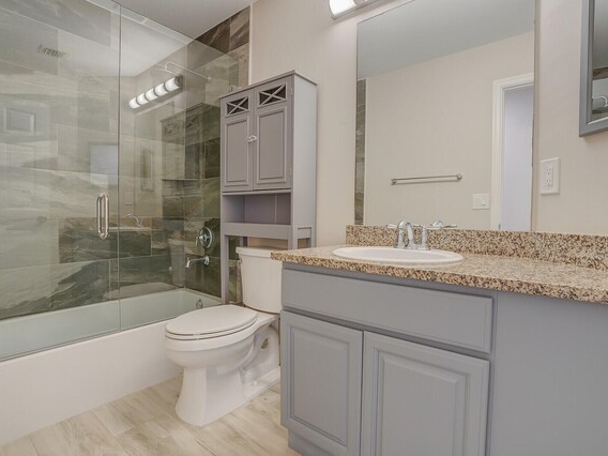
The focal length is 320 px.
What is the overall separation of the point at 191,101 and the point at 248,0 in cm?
81

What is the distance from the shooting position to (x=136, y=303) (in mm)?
2219

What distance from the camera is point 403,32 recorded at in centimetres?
157

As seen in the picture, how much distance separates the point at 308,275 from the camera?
1250 millimetres

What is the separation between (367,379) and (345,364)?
97 mm

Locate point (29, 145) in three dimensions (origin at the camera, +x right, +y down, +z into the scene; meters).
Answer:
(-1.60, -0.48, 1.92)

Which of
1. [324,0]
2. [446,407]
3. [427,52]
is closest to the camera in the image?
[446,407]

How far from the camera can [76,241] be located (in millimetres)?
2119

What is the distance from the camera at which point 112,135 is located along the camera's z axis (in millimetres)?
2205

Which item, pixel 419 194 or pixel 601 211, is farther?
pixel 419 194

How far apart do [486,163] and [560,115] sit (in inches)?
11.1

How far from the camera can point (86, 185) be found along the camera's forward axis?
7.01 ft

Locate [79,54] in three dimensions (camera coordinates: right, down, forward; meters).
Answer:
(-1.40, -1.09, 2.05)

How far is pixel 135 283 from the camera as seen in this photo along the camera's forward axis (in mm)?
2320

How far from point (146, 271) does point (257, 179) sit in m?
1.16

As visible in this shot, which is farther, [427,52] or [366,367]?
[427,52]

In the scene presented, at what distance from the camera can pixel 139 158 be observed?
7.70ft

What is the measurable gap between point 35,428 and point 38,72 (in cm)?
193

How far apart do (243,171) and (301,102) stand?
55 cm

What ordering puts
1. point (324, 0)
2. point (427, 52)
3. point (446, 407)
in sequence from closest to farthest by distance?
point (446, 407) → point (427, 52) → point (324, 0)

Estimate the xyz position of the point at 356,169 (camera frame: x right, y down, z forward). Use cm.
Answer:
(29, -32, 175)

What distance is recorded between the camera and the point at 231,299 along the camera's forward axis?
229cm

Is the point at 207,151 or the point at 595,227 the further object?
the point at 207,151
